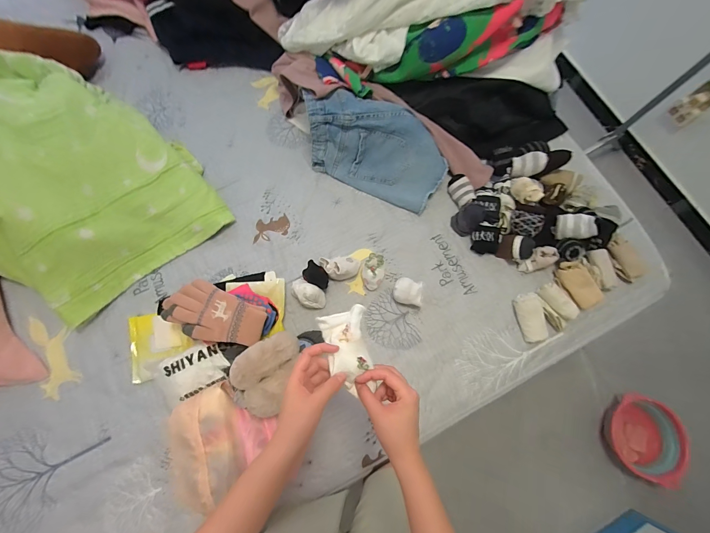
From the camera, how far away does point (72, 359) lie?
70.6 centimetres

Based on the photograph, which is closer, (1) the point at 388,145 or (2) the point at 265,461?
(2) the point at 265,461

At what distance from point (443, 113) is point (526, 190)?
29.3 cm

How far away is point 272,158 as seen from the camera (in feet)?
2.844

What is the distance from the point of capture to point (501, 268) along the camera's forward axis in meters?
0.796

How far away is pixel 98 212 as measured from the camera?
2.270 feet

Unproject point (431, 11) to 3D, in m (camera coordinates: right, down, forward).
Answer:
(0.167, -0.557, 0.689)

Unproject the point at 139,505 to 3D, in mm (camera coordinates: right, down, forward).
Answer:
(-437, 483, 632)

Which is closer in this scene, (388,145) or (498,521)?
(388,145)

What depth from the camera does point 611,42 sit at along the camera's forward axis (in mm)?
1478

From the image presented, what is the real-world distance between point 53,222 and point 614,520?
184.6 centimetres

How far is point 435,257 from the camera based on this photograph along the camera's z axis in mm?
802

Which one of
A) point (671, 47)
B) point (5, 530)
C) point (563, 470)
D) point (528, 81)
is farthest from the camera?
point (671, 47)

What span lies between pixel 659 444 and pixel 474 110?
1.345 metres

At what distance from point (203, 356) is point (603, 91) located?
6.869 ft

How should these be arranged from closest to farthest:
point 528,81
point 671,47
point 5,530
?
point 5,530 < point 528,81 < point 671,47

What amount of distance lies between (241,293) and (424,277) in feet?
1.428

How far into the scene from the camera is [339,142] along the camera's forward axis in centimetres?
78.9

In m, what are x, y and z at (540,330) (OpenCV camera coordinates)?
(0.428, 0.147, 0.725)

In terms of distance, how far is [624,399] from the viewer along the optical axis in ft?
3.825

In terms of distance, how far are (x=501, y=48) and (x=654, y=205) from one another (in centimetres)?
134.1

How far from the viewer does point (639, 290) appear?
2.607ft

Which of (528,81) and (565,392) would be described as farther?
(565,392)
